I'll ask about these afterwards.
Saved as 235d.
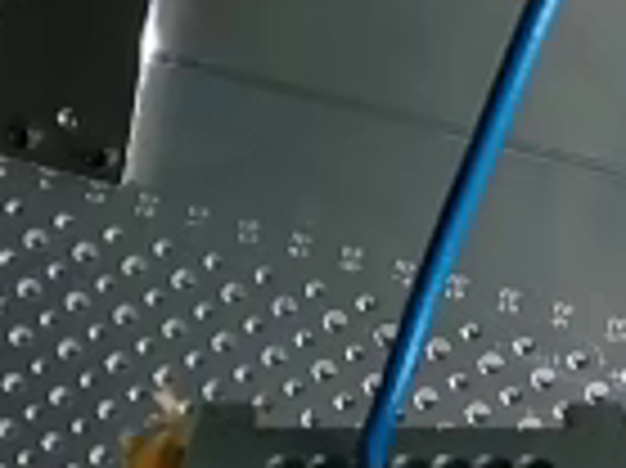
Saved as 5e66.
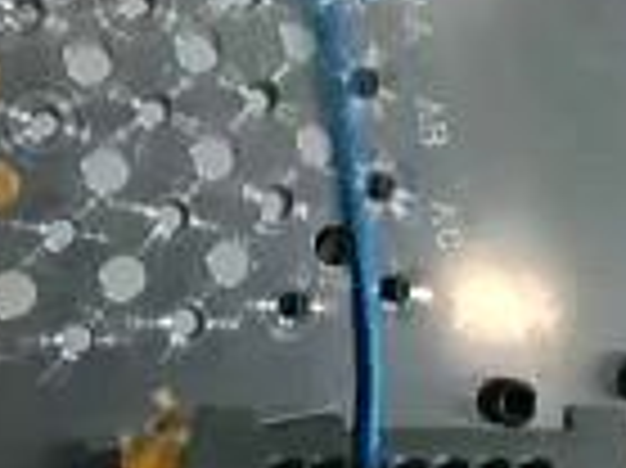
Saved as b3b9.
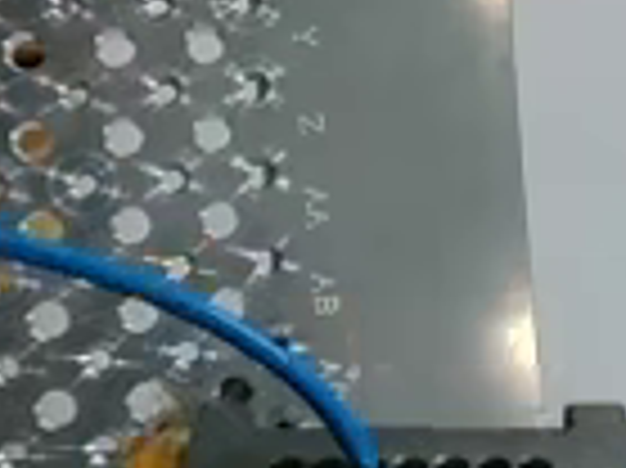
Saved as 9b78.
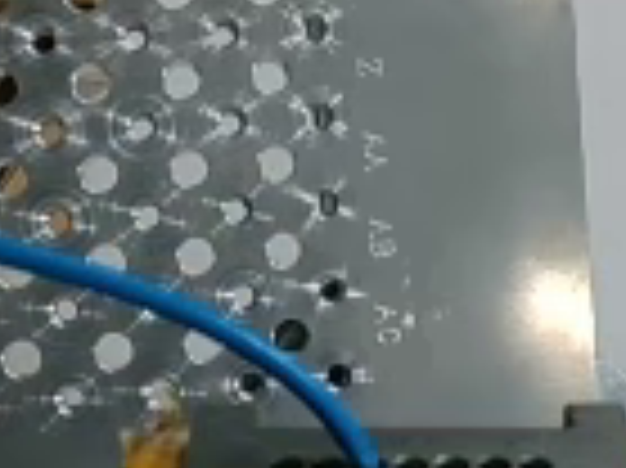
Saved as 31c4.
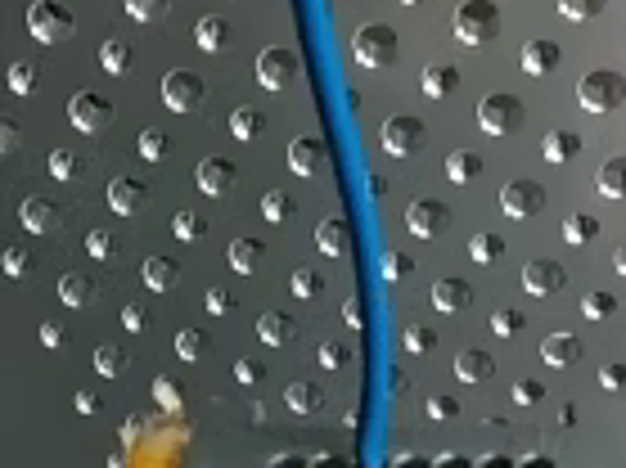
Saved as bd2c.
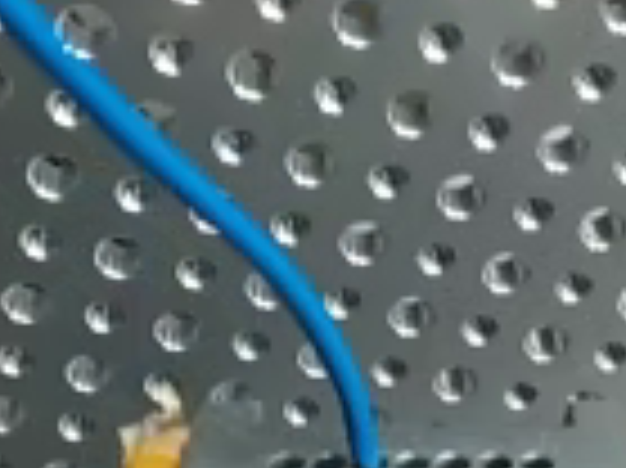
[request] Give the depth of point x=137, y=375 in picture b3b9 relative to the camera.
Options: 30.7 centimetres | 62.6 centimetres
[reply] 30.7 centimetres
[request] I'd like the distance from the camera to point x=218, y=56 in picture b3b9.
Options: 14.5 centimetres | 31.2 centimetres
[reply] 31.2 centimetres
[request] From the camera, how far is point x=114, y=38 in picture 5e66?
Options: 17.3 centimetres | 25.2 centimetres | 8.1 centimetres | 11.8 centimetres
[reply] 25.2 centimetres
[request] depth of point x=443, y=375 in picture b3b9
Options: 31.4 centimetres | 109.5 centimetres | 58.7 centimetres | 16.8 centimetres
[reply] 31.4 centimetres
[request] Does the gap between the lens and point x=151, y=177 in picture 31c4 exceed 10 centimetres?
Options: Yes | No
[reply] Yes
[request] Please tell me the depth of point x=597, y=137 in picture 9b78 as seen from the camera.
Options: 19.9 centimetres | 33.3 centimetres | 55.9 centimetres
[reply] 33.3 centimetres
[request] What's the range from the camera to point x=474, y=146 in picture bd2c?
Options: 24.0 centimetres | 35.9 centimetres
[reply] 24.0 centimetres
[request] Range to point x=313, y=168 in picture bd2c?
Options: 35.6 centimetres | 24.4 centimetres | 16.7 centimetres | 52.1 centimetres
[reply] 24.4 centimetres
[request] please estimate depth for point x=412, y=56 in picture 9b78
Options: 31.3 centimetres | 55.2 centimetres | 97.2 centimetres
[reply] 31.3 centimetres
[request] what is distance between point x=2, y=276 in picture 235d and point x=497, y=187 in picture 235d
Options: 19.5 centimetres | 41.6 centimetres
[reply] 19.5 centimetres
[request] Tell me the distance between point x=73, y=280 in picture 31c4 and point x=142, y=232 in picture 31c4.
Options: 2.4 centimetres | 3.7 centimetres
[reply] 2.4 centimetres
